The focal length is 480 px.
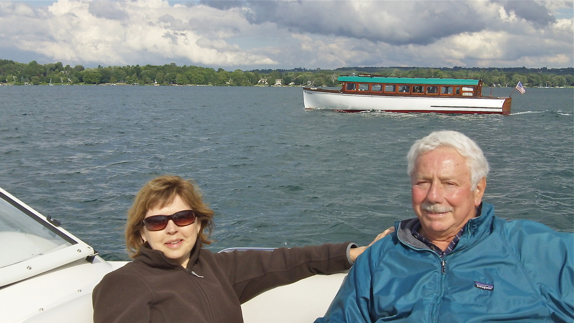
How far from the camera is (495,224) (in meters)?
2.35

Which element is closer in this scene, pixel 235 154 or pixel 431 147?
pixel 431 147

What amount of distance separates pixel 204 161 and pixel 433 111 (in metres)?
24.4

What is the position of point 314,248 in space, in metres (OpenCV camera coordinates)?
(0.17, 0.54, 2.94)

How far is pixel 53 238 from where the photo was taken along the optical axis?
3.08 m

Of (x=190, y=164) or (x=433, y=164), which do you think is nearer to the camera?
(x=433, y=164)

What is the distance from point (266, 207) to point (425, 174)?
7.70m

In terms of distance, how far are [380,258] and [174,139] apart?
65.8 feet

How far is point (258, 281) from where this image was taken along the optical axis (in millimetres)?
2873

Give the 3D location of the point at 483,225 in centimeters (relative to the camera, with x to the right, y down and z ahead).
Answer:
(96, 31, 233)

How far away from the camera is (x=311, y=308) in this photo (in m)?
3.00

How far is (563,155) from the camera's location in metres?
17.8

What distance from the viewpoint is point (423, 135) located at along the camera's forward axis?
2430 cm

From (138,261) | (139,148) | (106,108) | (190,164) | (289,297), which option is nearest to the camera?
(138,261)

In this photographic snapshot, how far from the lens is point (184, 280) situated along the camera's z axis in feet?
8.09

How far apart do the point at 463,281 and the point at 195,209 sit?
1.41 m

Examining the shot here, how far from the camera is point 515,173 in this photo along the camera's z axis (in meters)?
13.8

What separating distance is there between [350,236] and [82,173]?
850 centimetres

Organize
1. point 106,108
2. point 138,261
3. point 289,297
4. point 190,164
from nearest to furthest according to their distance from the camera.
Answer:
point 138,261
point 289,297
point 190,164
point 106,108

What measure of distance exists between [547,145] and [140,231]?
2161 centimetres

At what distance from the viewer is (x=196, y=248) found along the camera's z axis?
262cm

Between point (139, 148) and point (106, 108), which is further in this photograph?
point (106, 108)

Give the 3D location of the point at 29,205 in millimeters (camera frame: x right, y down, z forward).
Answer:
(-5394, 914, 10023)
